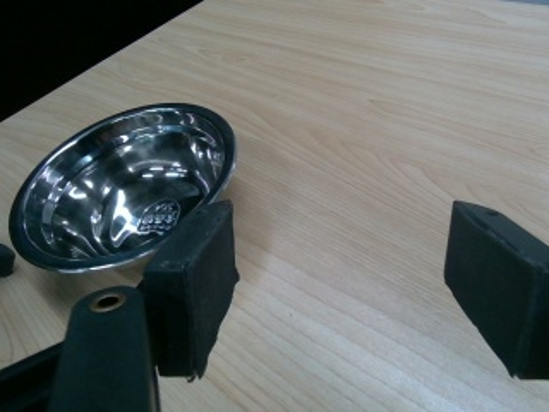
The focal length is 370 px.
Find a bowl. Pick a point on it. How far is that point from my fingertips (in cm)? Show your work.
Where the fingertips would meet: pixel (337, 227), depth ≈ 11.2 cm
Bowl: pixel (107, 194), depth ≈ 25.2 cm
Forward = object depth − fingertip depth = 25.2 − 11.2 = 14.0 cm
Right of the fingertips ≈ -14.5 cm
Down from the fingertips ≈ -1.4 cm
Straight-line distance = √(forward² + right² + down²) = √(14.0² + (-14.5)² + (-1.4)²) = 20.2 cm
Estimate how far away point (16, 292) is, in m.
0.23
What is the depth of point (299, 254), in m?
0.22
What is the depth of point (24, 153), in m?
0.34
